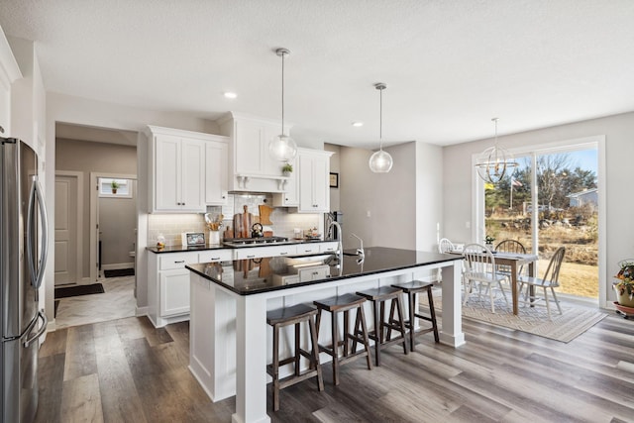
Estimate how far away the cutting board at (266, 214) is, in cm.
539.1
